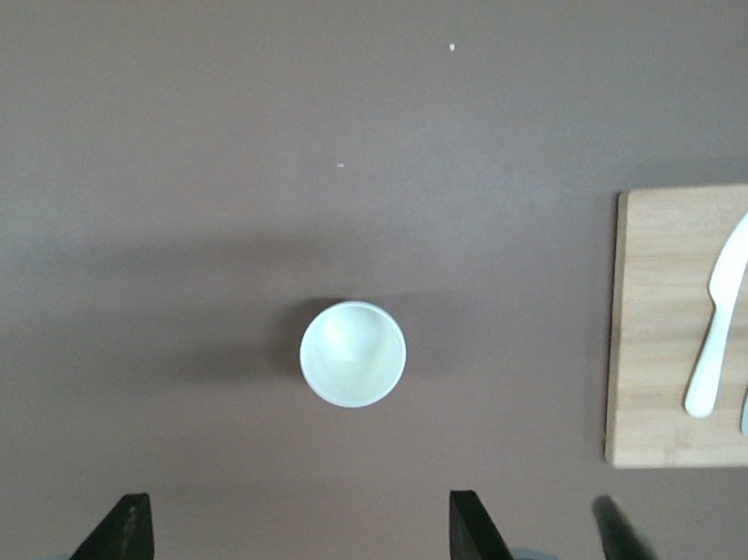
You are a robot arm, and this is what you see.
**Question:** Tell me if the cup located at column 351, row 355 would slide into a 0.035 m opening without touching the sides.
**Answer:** no

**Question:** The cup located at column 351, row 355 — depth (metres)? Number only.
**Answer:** 0.439

